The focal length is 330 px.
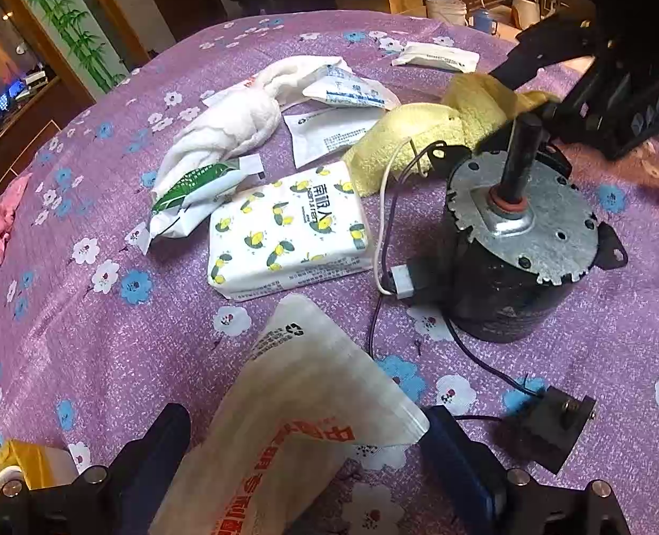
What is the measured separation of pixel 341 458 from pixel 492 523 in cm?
6.4

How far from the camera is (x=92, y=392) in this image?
0.434 ft

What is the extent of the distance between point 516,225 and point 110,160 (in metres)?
0.353

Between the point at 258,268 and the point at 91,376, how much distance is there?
0.376 feet

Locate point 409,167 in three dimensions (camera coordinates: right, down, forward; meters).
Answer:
(0.039, -0.049, 0.151)

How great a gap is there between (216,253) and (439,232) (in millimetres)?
105

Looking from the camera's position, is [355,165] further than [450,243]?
Yes

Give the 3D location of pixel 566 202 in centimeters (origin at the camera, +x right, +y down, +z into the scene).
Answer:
(8.3, -2.6, 9.1)

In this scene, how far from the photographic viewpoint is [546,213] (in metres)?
0.090

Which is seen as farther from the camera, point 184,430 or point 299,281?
point 299,281

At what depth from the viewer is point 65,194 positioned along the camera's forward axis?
0.267 metres

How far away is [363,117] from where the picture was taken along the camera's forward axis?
0.200 metres

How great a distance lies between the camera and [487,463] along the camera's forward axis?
0.068 m

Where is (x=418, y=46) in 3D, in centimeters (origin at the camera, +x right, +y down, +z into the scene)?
(9.5, -23.3, 27.5)

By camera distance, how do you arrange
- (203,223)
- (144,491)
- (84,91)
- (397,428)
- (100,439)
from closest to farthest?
1. (144,491)
2. (397,428)
3. (100,439)
4. (203,223)
5. (84,91)

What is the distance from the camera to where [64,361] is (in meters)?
0.146

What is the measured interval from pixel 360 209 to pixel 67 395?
190 mm

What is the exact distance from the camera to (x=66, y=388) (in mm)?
136

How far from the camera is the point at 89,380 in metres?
0.136

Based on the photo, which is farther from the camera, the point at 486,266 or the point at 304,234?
the point at 304,234

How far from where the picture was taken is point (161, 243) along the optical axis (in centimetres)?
17.9

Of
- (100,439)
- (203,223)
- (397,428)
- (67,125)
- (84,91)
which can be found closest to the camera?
(397,428)

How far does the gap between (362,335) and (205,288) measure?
0.083m
